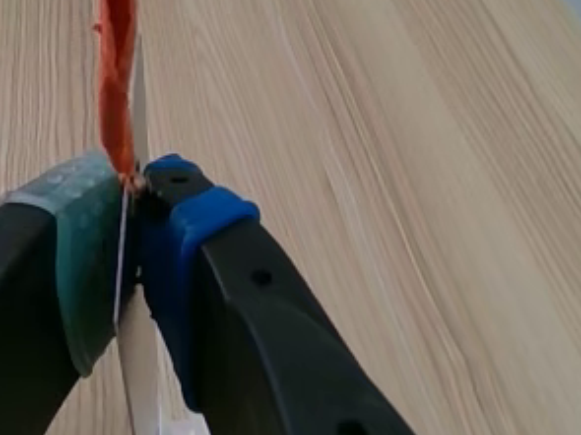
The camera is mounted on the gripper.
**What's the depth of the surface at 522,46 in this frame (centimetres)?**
64.3 centimetres

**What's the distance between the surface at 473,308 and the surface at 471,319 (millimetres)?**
9 millimetres

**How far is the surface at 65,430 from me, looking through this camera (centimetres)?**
40.7 centimetres

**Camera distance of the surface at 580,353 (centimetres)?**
46.8 centimetres

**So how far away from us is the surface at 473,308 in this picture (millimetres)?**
481 millimetres

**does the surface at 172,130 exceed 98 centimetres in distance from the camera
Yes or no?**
No

